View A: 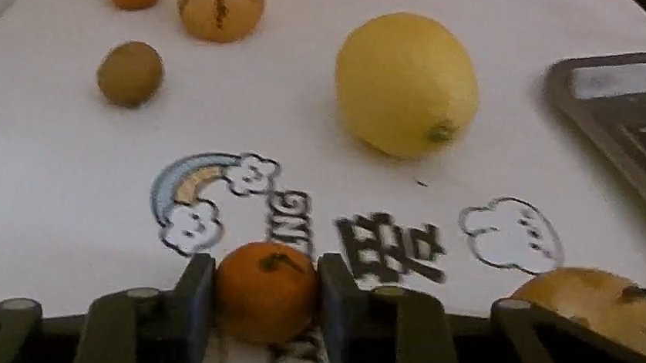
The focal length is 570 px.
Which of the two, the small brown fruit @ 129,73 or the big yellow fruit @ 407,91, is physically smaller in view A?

the small brown fruit

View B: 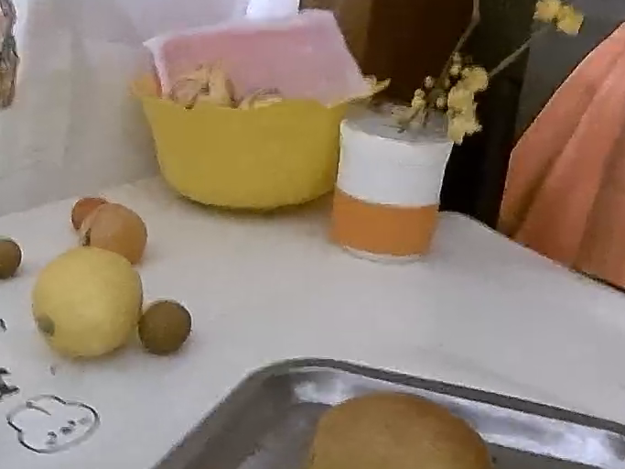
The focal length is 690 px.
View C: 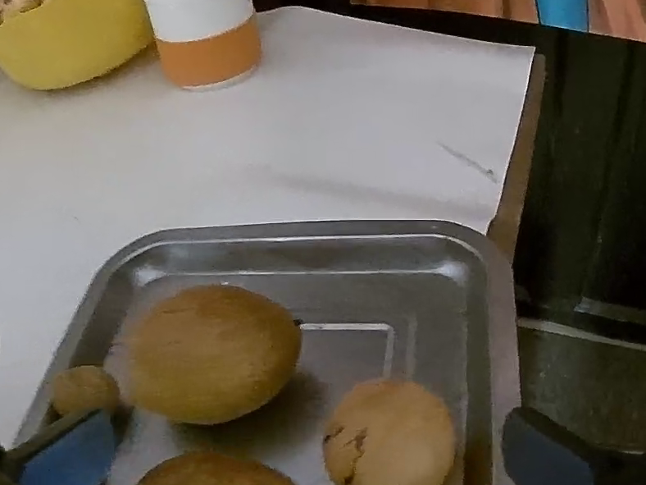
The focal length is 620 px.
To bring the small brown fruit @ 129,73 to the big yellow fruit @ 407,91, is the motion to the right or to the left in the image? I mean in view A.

right

